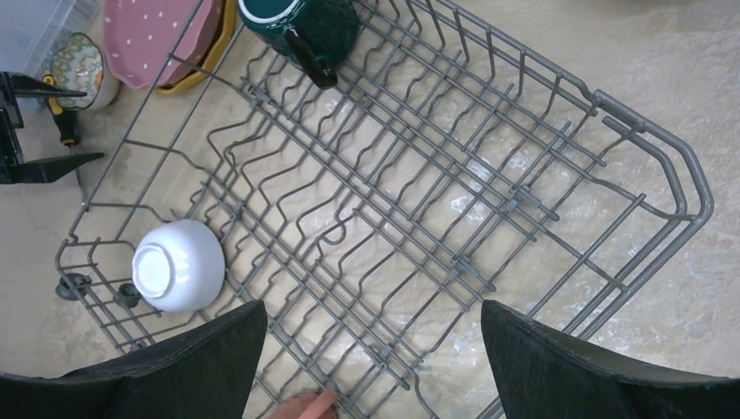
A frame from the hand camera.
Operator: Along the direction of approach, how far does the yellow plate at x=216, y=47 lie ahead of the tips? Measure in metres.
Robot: Approx. 0.366 metres.
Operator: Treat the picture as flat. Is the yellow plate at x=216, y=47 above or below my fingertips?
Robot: Above.
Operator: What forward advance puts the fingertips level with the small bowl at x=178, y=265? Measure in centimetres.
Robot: Approx. 18.2 centimetres.
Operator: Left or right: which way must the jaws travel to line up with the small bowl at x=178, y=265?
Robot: Left.
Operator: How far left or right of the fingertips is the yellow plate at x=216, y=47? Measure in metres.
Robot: Left: 0.176 metres.
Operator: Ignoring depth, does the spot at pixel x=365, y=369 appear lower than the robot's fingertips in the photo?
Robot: Yes.
